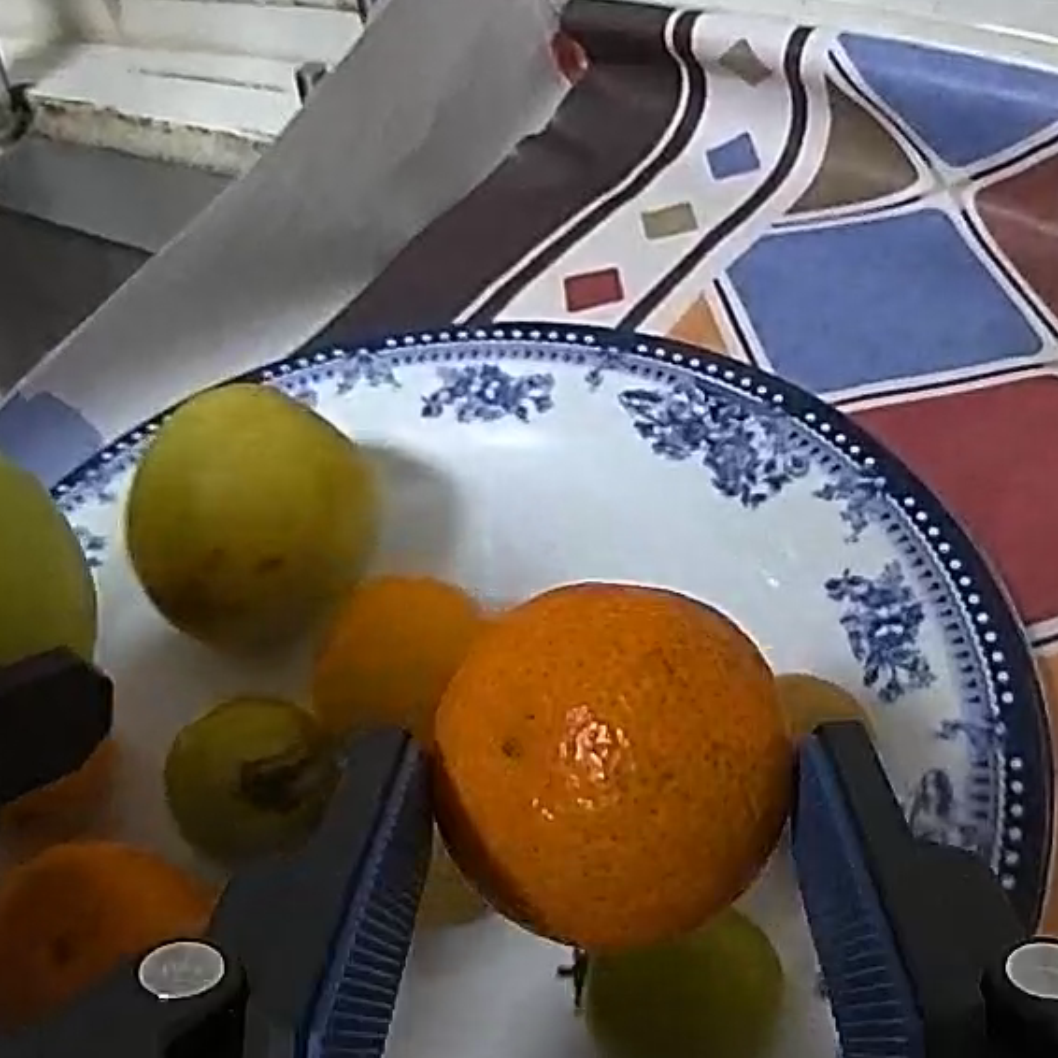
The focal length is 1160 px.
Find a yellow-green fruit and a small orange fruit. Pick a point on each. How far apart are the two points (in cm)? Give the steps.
Yellow-green fruit: pixel (249, 509), depth ≈ 19.5 cm
Small orange fruit: pixel (399, 647), depth ≈ 18.3 cm
Gap in the image plane ≈ 3.6 cm
Depth gap = 19.5 - 18.3 = 1.2 cm
Total distance = sqrt(gap in the image plane^2 + depth gap^2) = sqrt(3.6^2 + 1.2^2) = 3.8 cm
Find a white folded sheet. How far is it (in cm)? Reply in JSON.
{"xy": [335, 185], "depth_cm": 29.6}
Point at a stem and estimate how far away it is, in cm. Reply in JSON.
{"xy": [260, 782], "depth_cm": 17.0}
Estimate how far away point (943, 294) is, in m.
0.29
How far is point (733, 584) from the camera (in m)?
0.22
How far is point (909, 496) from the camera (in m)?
0.22
